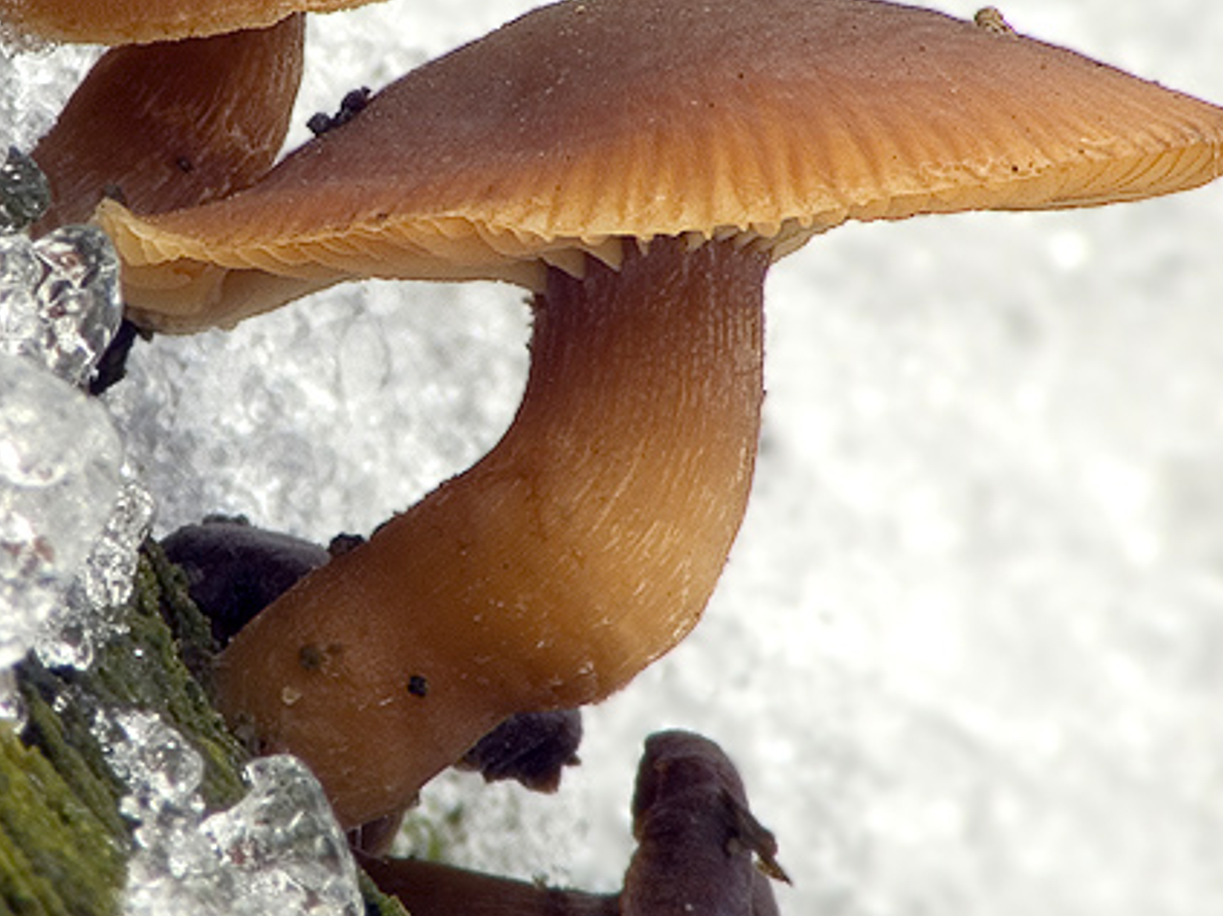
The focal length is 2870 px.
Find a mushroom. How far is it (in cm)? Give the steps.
Location: (620, 316)
Opposite edges: (221, 663), (958, 21)
Apparent size = √((958 - 221)² + (663 - 21)²) = 977 px
Actual size ≈ 3.8 cm
Distance = focal length · actual size / apparent size = 2870 · 3.8 / 977 = 11.2 cm
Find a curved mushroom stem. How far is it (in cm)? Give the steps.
Location: (530, 541)
Opposite edges: (310, 767), (761, 252)
Apparent size = √((761 - 310)² + (767 - 252)²) = 685 px
Actual size ≈ 2.8 cm
Distance = focal length · actual size / apparent size = 2870 · 2.8 / 685 = 11.7 cm
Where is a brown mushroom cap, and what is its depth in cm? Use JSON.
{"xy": [675, 143], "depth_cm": 10.1}
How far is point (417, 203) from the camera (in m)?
0.10
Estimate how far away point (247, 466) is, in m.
0.15
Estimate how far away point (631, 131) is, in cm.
10.2
